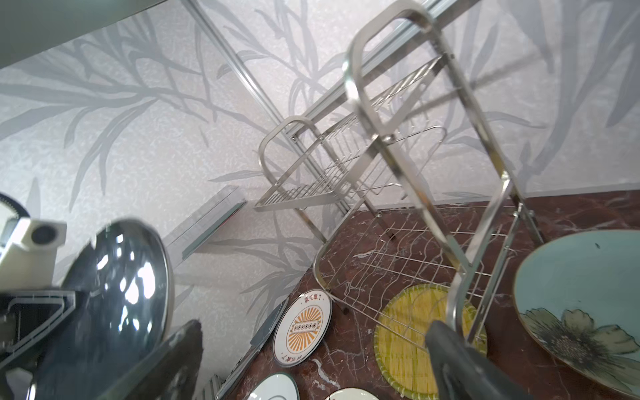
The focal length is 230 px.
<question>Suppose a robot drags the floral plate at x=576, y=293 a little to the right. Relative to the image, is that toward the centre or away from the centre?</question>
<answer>Away from the centre.</answer>
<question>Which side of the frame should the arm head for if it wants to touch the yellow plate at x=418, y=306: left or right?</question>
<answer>Right.</answer>
